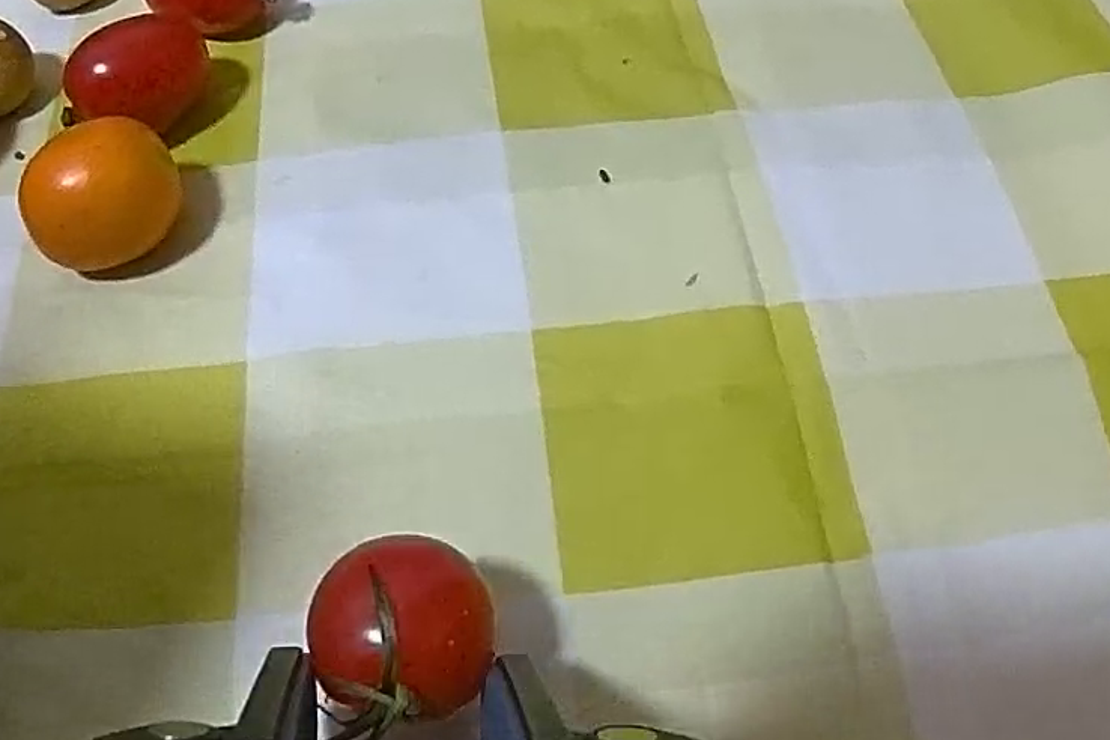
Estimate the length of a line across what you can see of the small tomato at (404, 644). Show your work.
Real size ≈ 2.5 cm
Endpoints: (379, 537), (422, 720)
Size in the image = √((422 - 379)² + (720 - 537)²) = 188 px
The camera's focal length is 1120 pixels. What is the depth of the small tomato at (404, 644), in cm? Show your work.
Depth = focal length · real size / size in the image = 1120 · 2.5 / 188 = 14.9 cm
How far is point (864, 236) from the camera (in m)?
0.220
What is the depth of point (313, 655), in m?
0.142
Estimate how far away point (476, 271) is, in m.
0.228
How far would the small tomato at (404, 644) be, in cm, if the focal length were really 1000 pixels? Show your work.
Depth = focal length · real size / size in the image = 1000 · 2.5 / 188 = 13.3 cm
